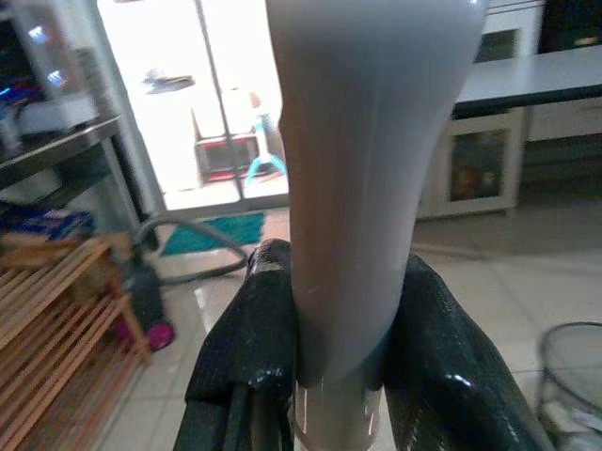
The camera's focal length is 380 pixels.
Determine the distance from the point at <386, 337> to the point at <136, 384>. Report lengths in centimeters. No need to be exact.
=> Around 114 cm.
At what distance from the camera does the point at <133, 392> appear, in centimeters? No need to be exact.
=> Around 101 cm.
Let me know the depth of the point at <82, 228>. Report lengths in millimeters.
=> Around 1134 mm.
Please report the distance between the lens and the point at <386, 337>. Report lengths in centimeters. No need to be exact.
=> Around 7 cm.
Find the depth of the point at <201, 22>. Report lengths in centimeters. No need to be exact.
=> Around 154 cm.
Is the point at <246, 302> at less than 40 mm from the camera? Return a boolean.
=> False
